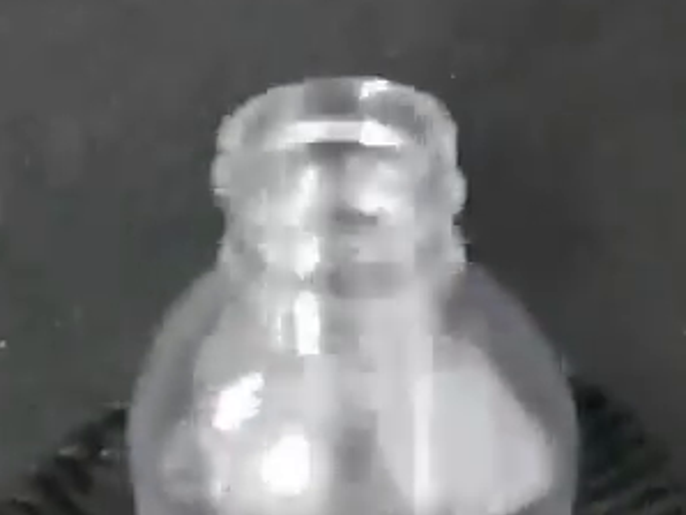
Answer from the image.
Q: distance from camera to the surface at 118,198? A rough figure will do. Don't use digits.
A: one hundred twenty-two millimetres
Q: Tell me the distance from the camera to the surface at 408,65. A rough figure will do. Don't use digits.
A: one hundred seventeen millimetres
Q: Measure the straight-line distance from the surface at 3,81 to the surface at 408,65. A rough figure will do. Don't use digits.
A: forty-five millimetres
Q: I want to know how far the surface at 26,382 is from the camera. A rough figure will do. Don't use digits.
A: one hundred thirty-two millimetres
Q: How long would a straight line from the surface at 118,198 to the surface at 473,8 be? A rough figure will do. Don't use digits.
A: forty-six millimetres
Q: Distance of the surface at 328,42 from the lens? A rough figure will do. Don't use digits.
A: one hundred fifteen millimetres
